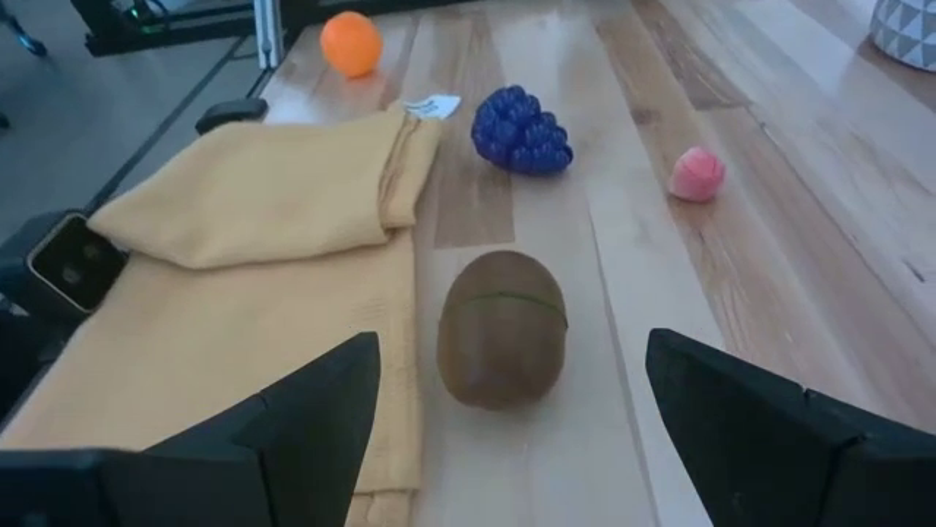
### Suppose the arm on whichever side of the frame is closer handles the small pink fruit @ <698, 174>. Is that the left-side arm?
no

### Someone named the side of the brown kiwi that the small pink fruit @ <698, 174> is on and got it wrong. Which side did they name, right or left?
left

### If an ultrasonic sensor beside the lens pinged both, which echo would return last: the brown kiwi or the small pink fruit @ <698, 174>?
the small pink fruit

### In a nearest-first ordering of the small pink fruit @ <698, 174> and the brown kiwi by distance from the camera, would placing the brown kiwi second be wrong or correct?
wrong

